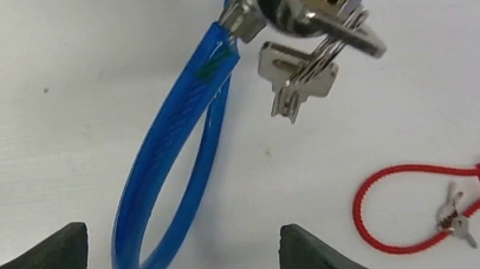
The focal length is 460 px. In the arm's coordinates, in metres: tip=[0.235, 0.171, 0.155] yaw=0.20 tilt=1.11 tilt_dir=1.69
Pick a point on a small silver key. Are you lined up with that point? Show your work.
Small silver key: pixel (460, 223)
Going straight down, the gripper lands at: (151, 260)
Offset right in the image ~ 0.219 m
Offset up in the image ~ 0.028 m
Image right, in the arm's axes = (cos(yaw), sin(yaw)) = (cos(0.20), sin(0.20)) = (0.980, 0.199)
Image up, in the arm's axes = (-sin(yaw), cos(yaw)) = (-0.199, 0.980)
Move = offset right * image right + offset up * image up = 0.219 * (0.980, 0.199) + 0.028 * (-0.199, 0.980) = (0.209, 0.071) m
New position = tip + move = (0.235, 0.171) + (0.209, 0.071) = (0.444, 0.242) m
Length of the move = sqrt(0.209**2 + 0.071**2) = 0.221 m
Lined up (within 0.02 m)? 0.221 >= 0.02, so no
